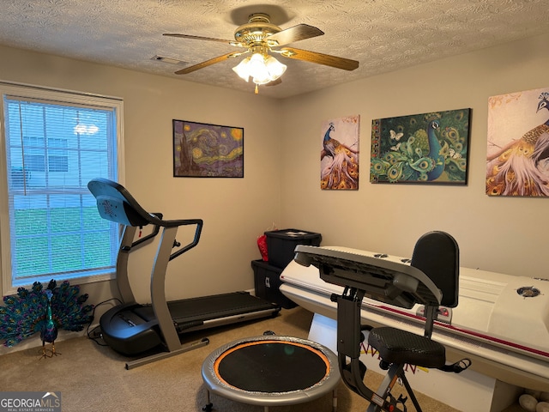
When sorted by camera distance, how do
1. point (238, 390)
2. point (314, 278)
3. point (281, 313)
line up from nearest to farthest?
point (238, 390) < point (314, 278) < point (281, 313)

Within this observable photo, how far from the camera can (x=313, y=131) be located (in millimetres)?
4480

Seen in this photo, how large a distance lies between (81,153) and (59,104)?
461 millimetres

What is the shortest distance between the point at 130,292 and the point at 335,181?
7.95 feet

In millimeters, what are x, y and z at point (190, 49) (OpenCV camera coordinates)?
(-687, -1273, 3070)

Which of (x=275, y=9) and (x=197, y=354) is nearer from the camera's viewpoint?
(x=275, y=9)

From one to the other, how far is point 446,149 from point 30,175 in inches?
142

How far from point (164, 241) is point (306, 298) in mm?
1294

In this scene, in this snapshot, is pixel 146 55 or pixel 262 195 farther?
pixel 262 195

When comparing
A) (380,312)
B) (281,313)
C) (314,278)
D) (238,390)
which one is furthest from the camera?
(281,313)

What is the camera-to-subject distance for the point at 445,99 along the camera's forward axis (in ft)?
10.7

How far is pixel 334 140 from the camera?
4215 millimetres

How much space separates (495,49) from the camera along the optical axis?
9.61ft

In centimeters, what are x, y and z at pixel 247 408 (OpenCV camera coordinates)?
(-18, 132, 246)

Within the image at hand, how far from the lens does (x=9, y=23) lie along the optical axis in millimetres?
2570

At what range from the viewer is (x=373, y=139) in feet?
12.5

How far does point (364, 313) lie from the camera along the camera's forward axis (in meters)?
2.85

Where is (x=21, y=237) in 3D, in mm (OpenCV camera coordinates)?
(-2195, 272, 3281)

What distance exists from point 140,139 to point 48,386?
2.26 metres

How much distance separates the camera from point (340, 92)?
4.13m

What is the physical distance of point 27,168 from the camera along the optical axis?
129 inches

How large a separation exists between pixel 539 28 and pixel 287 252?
294 cm

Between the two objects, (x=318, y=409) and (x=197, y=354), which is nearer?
(x=318, y=409)
